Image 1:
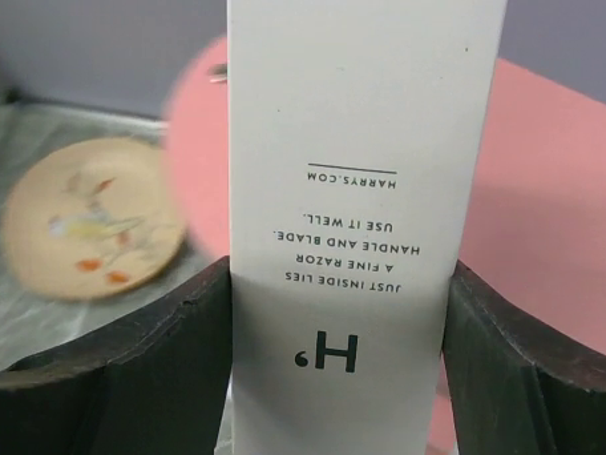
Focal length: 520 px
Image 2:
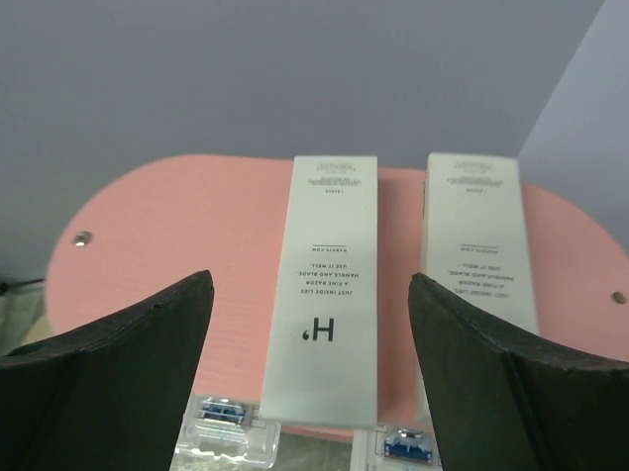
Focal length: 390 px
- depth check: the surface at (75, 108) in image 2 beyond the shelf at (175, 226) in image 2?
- Yes
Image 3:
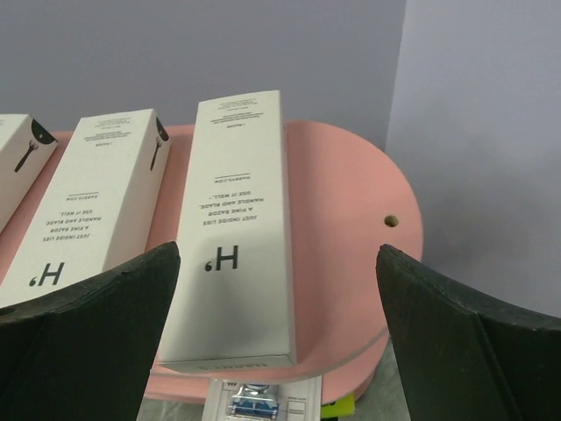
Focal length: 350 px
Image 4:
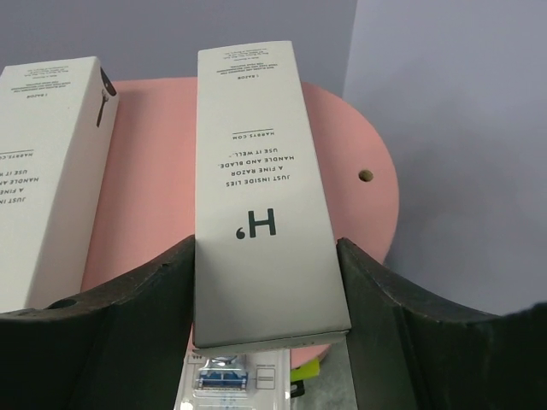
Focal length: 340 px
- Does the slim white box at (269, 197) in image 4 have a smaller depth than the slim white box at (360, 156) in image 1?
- No
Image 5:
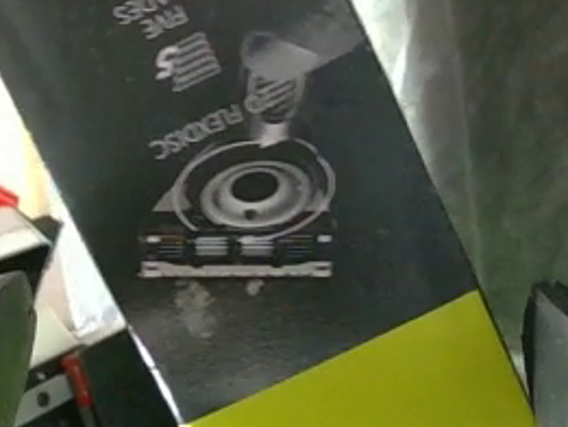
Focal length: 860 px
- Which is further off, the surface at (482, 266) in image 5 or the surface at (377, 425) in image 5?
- The surface at (482, 266) in image 5
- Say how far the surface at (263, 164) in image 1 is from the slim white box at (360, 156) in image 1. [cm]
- About 2.2 cm
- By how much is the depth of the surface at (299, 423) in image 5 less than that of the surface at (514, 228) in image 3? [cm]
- 18.1 cm
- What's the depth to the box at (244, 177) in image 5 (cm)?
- About 13.5 cm
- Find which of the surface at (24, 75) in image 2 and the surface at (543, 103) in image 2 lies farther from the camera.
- The surface at (543, 103) in image 2
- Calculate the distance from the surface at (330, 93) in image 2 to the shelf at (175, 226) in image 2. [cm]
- About 24.4 cm
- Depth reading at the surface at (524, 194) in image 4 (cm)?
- About 26.8 cm
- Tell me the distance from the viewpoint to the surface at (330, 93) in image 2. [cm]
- About 43.4 cm
